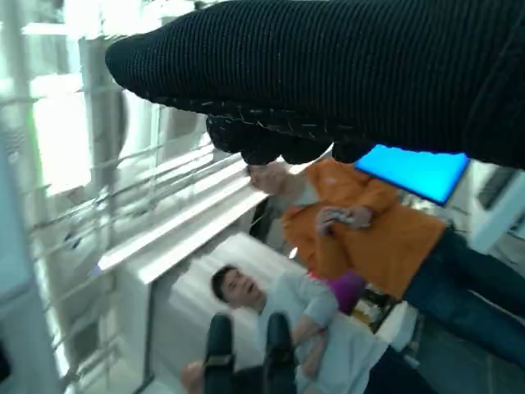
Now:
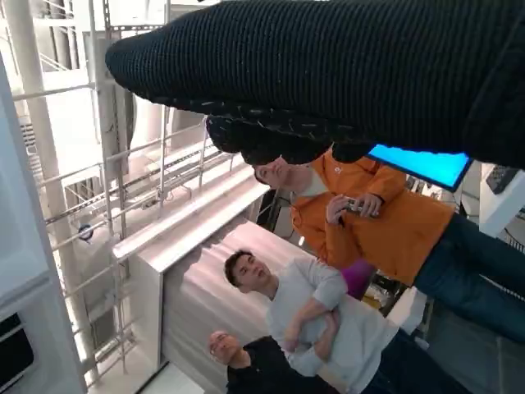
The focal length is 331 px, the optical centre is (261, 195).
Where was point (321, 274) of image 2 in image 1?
[312, 290]
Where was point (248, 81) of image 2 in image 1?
on the gripper
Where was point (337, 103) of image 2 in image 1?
on the gripper
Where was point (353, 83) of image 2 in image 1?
on the gripper
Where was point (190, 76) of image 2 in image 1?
on the gripper
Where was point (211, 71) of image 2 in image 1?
on the gripper
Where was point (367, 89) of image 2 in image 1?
on the gripper
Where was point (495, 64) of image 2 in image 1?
on the gripper
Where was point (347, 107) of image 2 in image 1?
on the gripper
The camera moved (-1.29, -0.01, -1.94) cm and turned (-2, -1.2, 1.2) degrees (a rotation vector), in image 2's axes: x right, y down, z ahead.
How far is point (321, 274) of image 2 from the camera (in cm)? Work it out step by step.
In image 1: (312, 290)
Lens distortion: small
With the camera's turn undone = (312, 290) rotated by (2, 1.2, -1.2) degrees = (320, 277)
Disparity in y = 277 - 274 = 3 px, too small to triangulate
Depth ≈ 128.4 cm
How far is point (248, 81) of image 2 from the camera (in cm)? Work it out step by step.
In image 1: it moves with the camera, so can't triangulate
Depth ≈ 7.0 cm
